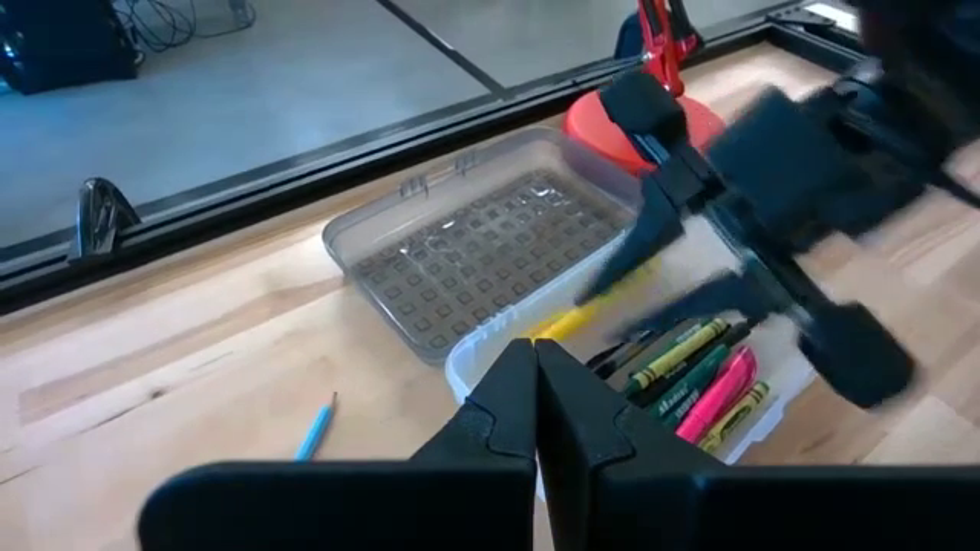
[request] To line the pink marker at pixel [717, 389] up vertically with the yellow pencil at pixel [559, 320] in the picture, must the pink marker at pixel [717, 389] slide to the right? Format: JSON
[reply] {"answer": "no"}
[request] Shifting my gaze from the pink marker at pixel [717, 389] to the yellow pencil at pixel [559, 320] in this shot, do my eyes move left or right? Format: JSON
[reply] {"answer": "left"}
